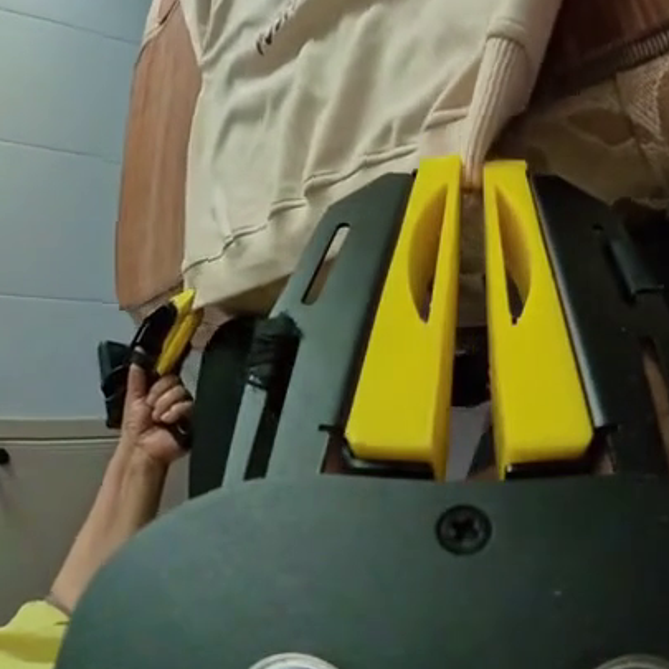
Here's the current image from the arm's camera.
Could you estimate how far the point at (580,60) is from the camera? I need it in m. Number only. 0.156
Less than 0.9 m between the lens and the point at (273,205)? Yes.
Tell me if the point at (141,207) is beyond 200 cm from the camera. No.
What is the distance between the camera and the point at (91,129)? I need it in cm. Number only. 162.4
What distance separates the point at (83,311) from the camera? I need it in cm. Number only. 165.4
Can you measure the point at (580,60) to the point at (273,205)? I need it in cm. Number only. 28.2
